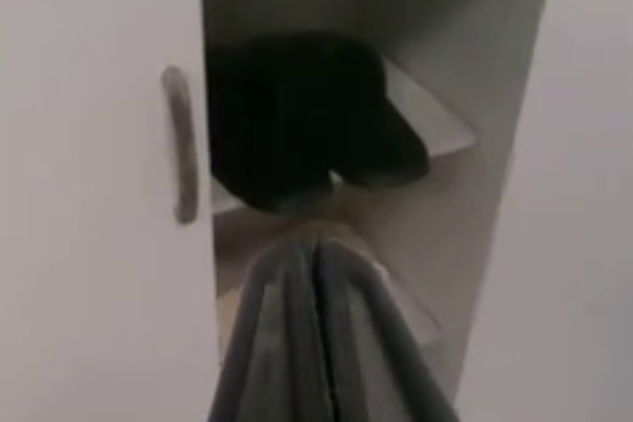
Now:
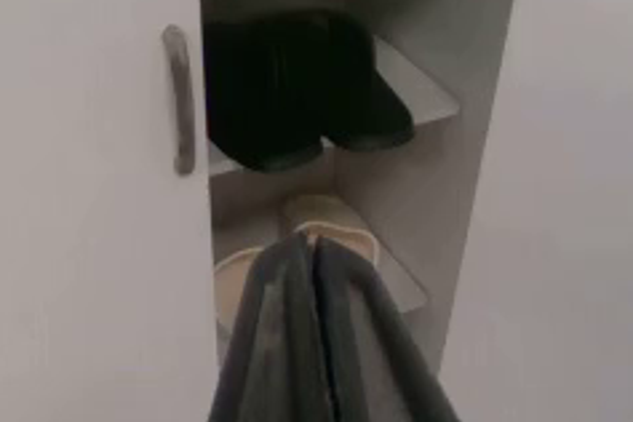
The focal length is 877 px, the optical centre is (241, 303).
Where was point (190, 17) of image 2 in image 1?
[192, 55]
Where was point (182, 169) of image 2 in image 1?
[184, 217]
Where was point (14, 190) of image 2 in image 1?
[3, 243]
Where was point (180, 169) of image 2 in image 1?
[181, 217]
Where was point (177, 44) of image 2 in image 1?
[178, 84]
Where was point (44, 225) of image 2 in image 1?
[35, 278]
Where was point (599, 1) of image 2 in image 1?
[631, 30]
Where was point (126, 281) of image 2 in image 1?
[125, 332]
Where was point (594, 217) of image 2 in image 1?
[620, 255]
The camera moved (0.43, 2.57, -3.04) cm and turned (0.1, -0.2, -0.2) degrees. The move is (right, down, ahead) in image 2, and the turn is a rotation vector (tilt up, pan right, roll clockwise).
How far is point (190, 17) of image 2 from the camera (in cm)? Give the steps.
In image 1: (192, 55)
Lens distortion: small
Without the rotation = (192, 55) rotated by (-0.1, 0.2, 0.2) degrees = (196, 57)
Shift in y = 57 - 17 = 40 px
Pixels from centre = 57 - 303 = -246 px
Depth = (focal length * move down - pixels from centre * move ahead) / shift = (877 * 2.57 - (-246) * (-3.04)) / 40 = (2253.89 - 747.84) / 40 = 1506.05 / 40 = 37.7 cm
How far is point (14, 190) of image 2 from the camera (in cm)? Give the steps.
In image 1: (3, 243)
Lens distortion: small
Without the rotation = (3, 243) rotated by (-0.1, 0.2, 0.2) degrees = (7, 244)
Shift in y = 244 - 190 = 54 px
Pixels from centre = 244 - 303 = -59 px
Depth = (focal length * move down - pixels from centre * move ahead) / shift = (877 * 2.57 - (-59) * (-3.04)) / 54 = (2253.89 - 179.36) / 54 = 2074.53 / 54 = 38.4 cm
